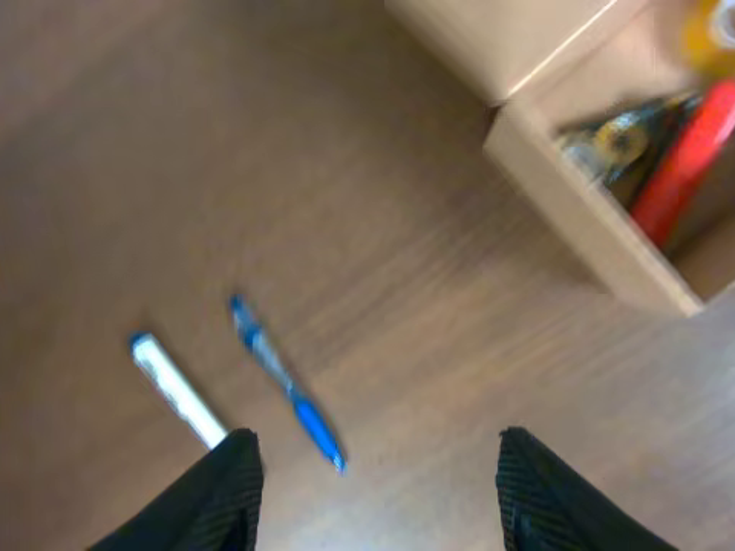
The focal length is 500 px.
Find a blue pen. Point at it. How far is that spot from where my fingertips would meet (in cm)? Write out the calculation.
Where the fingertips would meet: pixel (380, 452), depth ≈ 9.5 cm
Blue pen: pixel (247, 323), depth ≈ 34.7 cm
Forward = object depth − fingertip depth = 34.7 − 9.5 = 25.2 cm
Right of the fingertips ≈ -9.5 cm
Down from the fingertips ≈ -0.1 cm
Total distance = √(forward² + right² + down²) = √(25.2² + (-9.5)² + (-0.1)²) = 26.9 cm
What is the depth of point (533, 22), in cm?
22.6
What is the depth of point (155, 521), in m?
0.061
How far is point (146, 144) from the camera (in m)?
0.352
